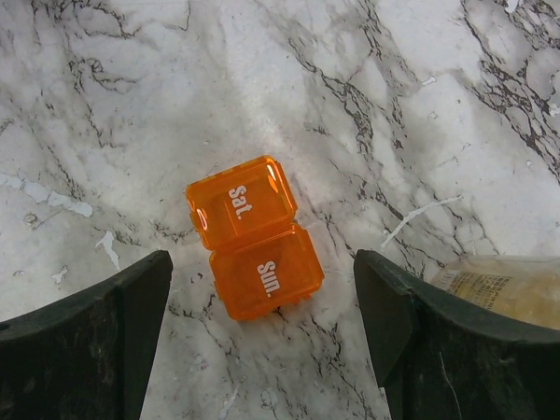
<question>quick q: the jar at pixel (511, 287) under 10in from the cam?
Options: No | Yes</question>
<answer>Yes</answer>
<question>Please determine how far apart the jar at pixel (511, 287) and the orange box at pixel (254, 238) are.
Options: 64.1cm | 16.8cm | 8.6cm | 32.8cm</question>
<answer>8.6cm</answer>
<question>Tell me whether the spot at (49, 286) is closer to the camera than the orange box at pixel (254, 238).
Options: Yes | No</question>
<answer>No</answer>
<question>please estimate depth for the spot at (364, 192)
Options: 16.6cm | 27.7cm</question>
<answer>16.6cm</answer>
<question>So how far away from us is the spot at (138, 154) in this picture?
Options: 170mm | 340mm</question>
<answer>170mm</answer>
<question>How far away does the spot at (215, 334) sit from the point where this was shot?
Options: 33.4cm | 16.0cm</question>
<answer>16.0cm</answer>
